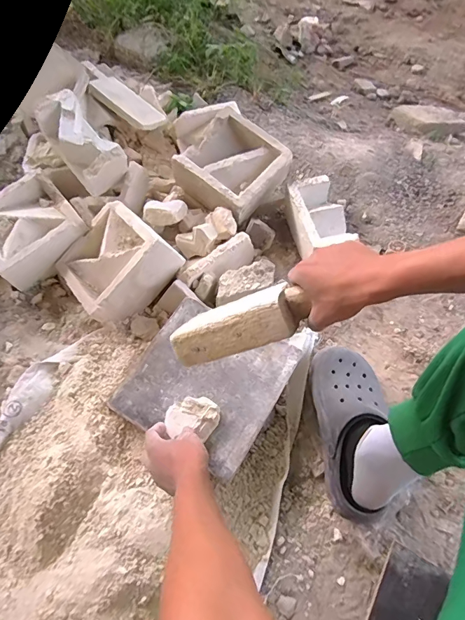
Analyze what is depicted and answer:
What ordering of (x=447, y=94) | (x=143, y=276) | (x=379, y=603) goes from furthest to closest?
(x=447, y=94) → (x=143, y=276) → (x=379, y=603)

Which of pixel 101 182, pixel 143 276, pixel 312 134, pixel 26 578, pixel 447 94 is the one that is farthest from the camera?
pixel 447 94

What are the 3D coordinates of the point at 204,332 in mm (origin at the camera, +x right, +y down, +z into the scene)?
(-32, 25, 456)

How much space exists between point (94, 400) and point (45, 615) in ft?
0.94

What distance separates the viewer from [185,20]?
1.32 meters

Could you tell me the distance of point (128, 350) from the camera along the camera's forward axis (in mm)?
745

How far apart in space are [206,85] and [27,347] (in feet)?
3.06

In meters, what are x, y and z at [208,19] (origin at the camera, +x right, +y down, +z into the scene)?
(-0.097, -1.168, 1.595)

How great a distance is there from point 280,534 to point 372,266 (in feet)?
1.48

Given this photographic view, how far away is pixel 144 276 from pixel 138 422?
11.02 inches

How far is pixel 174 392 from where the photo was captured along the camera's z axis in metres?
0.66

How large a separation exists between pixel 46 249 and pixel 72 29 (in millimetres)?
1222

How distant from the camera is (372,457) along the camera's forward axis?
1.768 feet

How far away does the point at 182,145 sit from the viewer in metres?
1.09

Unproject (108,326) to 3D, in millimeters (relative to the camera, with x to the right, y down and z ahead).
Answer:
(-244, 32, 783)

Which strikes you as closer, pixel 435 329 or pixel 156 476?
pixel 156 476

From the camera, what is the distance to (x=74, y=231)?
2.733 ft

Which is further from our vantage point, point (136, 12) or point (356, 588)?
point (136, 12)

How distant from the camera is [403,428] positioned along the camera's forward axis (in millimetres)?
498

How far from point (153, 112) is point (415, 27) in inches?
63.72

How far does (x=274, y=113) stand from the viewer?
116.9cm

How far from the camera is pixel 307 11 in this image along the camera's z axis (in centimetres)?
189.9

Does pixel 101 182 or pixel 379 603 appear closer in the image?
pixel 379 603
